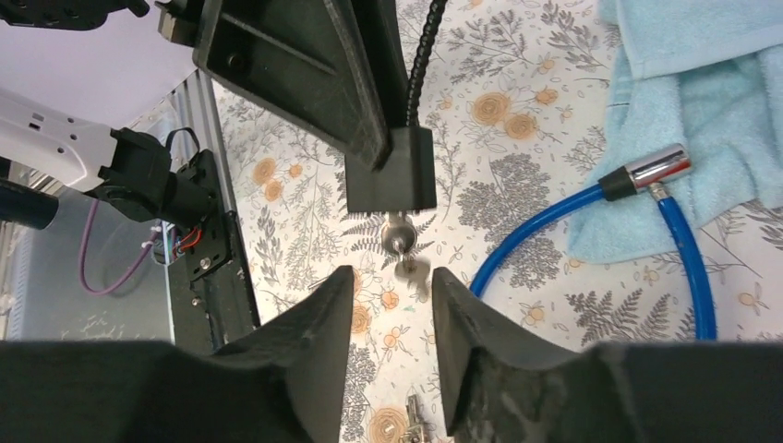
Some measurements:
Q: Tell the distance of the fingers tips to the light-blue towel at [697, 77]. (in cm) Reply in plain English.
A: Straight-line range from the fingertips to the light-blue towel at [697, 77]: 32.9 centimetres.
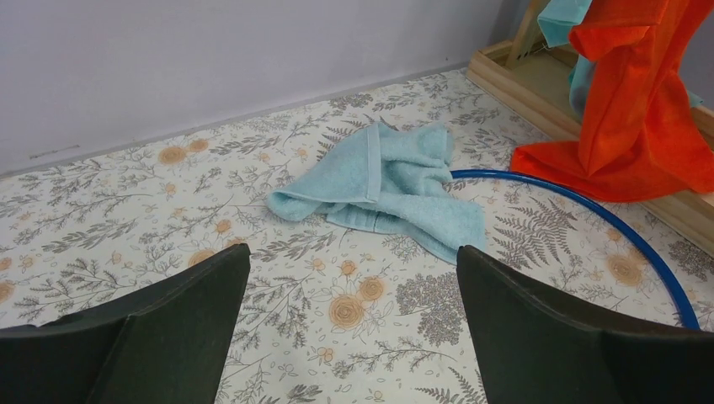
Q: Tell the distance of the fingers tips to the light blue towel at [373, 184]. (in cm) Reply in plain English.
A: Straight-line range from the fingertips to the light blue towel at [373, 184]: 32.1 centimetres.
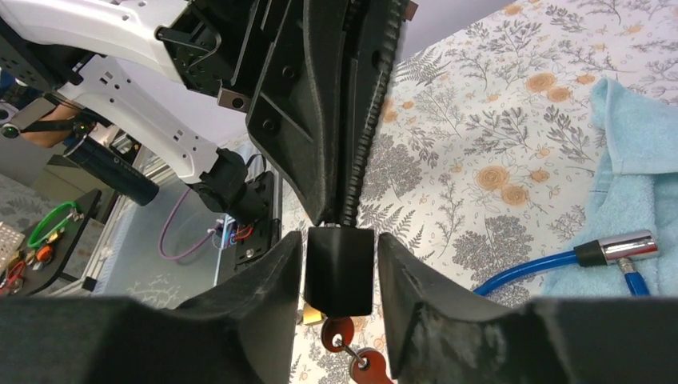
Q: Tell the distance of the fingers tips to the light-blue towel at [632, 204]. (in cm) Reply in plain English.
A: Straight-line range from the fingertips to the light-blue towel at [632, 204]: 32.6 centimetres.
